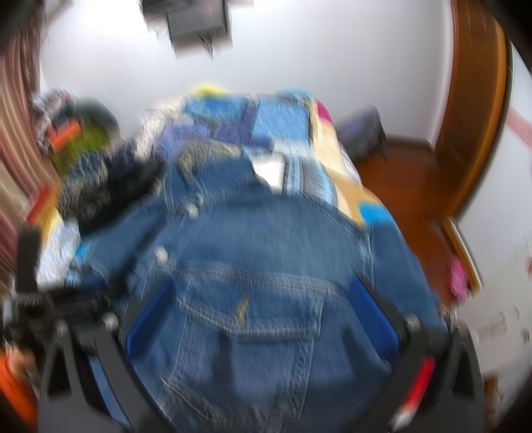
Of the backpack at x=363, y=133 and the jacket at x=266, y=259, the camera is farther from the backpack.
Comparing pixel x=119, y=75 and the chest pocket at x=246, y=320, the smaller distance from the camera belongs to the chest pocket at x=246, y=320.
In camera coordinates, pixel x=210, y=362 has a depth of 141 millimetres.
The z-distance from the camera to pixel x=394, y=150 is 1480 millimetres.
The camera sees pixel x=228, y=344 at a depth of 153 millimetres.
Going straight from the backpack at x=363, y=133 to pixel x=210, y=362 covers 1485 millimetres.
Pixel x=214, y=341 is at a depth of 154 millimetres.
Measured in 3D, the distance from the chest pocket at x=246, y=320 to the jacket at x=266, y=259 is 72 millimetres.
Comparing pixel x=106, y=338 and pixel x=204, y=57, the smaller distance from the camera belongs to pixel x=106, y=338.
